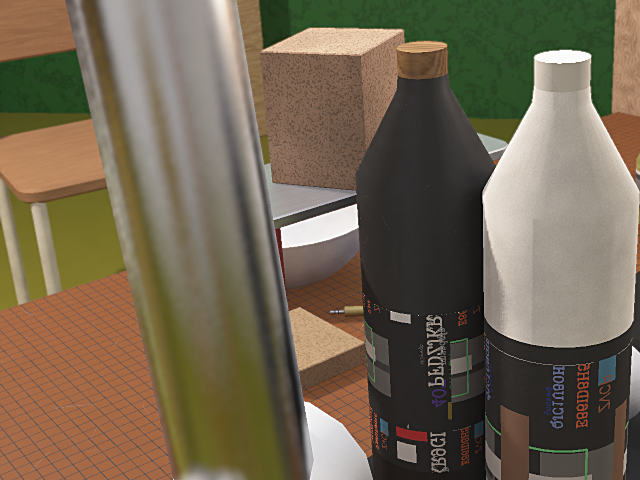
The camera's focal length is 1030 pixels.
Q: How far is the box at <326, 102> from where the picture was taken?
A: 0.673 meters
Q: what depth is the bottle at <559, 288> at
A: 0.569 meters
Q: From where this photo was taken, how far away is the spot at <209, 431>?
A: 0.493 meters
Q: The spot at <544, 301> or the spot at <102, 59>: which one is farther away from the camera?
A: the spot at <544, 301>
